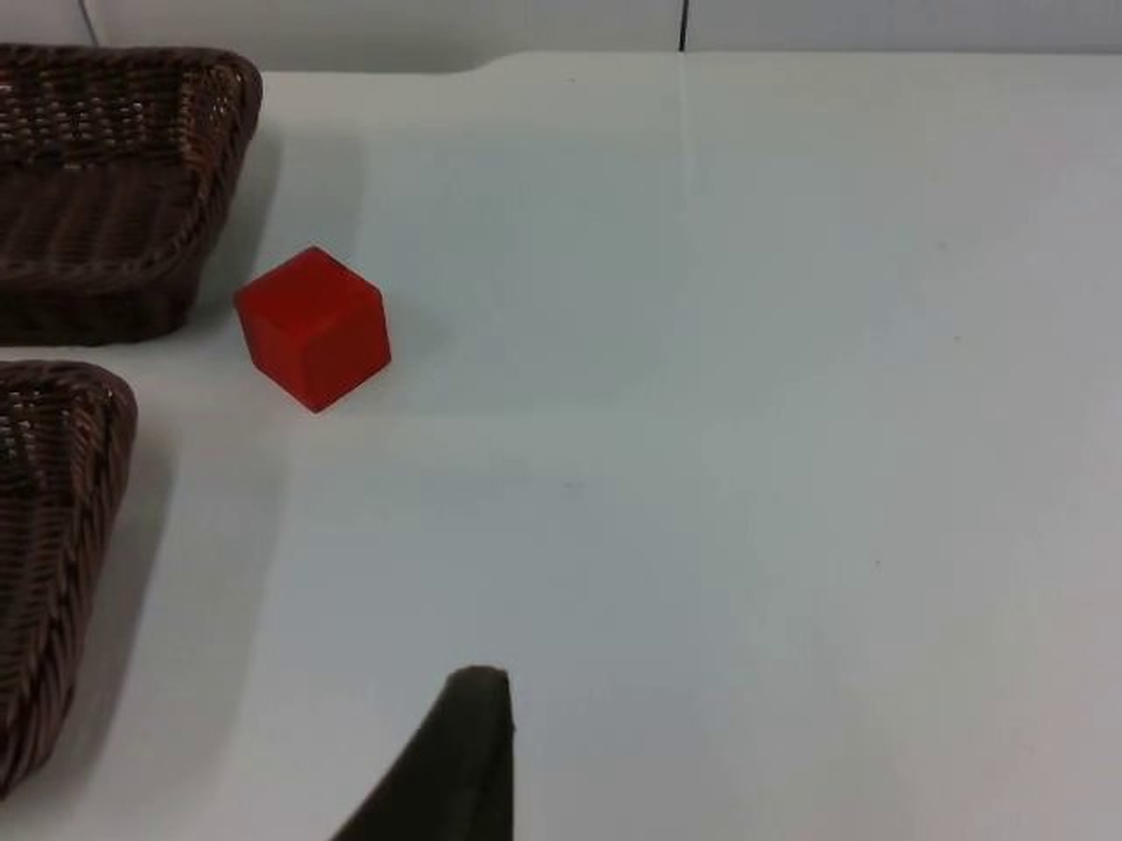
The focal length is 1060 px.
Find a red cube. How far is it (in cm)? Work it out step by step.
Position in the image: (312, 326)
Edges: (276, 268), (357, 386)
Apparent size = √((357 - 276)² + (386 - 268)²) = 143 px
Actual size ≈ 6.7 cm
Depth = focal length × actual size / apparent size = 1060 × 6.7 / 143 = 49.7 cm
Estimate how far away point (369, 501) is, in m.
0.482
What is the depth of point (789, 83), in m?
0.703
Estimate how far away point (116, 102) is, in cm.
60.3
